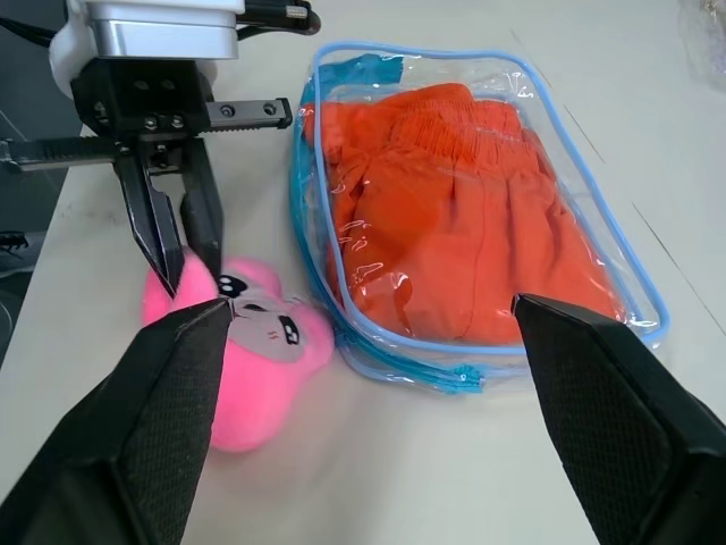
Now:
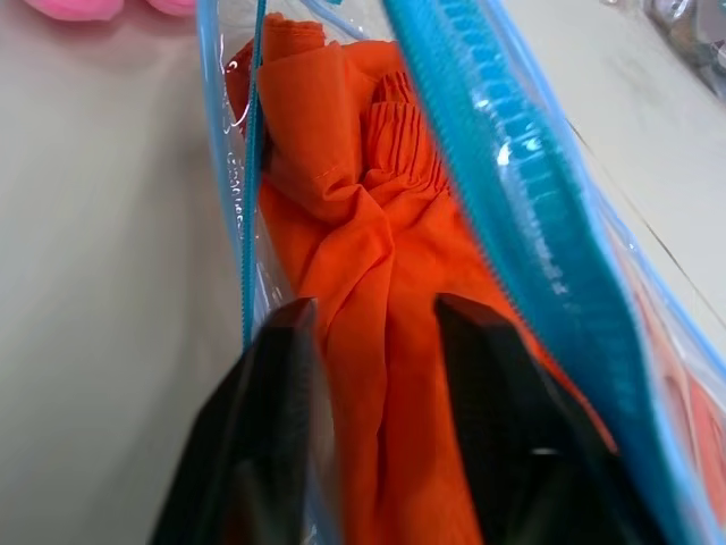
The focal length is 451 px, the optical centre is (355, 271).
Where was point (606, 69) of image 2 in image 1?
out of view
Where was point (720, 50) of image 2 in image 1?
out of view
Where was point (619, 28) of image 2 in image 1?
out of view
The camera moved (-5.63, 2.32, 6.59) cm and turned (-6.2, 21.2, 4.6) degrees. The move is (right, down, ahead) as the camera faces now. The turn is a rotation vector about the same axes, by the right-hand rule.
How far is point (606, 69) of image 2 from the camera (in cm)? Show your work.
Match in image 1: out of view, so can't triangulate
Depth ≈ 39.8 cm
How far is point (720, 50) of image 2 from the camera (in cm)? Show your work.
Match in image 1: out of view, so can't triangulate
Depth ≈ 47.0 cm
